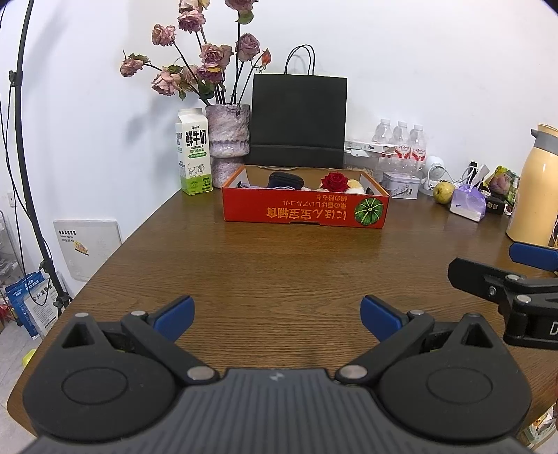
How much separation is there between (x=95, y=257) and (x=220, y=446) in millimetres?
1245

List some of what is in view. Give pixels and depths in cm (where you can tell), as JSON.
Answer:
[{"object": "red box", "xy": [305, 210], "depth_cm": 49.8}, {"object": "yellow flask", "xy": [534, 189]}]

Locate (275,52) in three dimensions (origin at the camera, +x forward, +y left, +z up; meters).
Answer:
(0.655, 0.006, 0.547)

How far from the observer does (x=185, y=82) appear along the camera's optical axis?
55.6cm

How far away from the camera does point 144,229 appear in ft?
1.595

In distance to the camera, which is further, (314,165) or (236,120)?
(314,165)

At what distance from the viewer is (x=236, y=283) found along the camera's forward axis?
34.2 cm

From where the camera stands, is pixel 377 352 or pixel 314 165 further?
pixel 314 165

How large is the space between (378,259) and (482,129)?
82.4 cm

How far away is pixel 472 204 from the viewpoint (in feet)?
1.858

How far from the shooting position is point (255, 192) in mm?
487

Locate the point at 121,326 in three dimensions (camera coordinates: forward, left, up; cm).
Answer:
(8.0, 5.8, -3.5)

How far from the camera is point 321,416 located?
44mm

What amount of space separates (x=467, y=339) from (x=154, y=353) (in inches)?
4.39

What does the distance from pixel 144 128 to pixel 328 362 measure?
875mm

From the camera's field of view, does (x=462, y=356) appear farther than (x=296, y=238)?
No

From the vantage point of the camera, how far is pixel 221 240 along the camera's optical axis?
452 millimetres

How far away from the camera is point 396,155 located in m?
0.733
